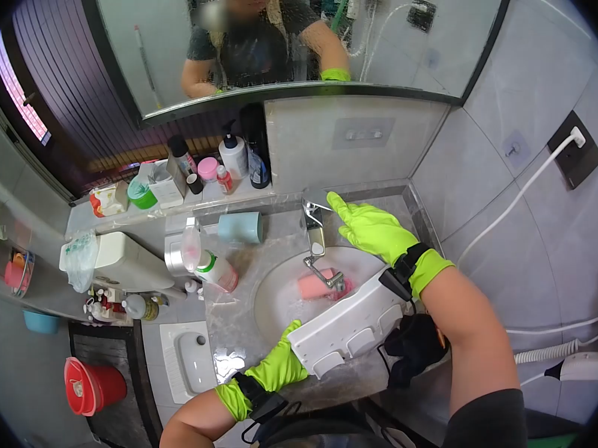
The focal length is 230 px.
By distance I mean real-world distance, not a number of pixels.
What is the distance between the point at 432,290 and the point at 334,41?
68.5 cm

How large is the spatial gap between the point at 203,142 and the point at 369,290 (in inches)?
20.80

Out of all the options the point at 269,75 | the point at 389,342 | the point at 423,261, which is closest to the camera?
the point at 423,261

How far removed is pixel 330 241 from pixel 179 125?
1.623 ft

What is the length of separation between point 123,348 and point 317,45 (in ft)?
6.176

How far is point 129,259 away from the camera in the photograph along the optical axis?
554 millimetres

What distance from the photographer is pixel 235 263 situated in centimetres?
55.7

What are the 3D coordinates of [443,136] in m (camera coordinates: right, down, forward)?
(0.342, -0.205, 0.438)

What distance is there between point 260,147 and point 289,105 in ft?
0.609

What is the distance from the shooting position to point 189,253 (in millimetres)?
346

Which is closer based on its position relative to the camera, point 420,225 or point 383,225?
point 383,225

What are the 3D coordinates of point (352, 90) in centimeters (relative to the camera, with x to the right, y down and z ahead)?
(11.0, -27.2, 40.4)

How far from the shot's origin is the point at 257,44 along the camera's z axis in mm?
580

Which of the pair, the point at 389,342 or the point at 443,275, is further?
the point at 389,342

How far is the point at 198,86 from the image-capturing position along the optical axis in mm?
602

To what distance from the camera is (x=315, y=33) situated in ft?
1.696

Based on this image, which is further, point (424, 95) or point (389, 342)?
point (389, 342)

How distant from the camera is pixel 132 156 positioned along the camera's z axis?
0.504m

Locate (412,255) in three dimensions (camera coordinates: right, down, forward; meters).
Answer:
(0.174, 0.049, 0.319)

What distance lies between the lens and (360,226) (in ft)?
1.306

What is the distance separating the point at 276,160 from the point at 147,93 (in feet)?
4.423

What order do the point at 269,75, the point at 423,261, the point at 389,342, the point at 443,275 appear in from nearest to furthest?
the point at 443,275, the point at 423,261, the point at 389,342, the point at 269,75

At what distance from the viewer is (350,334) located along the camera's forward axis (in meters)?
0.397
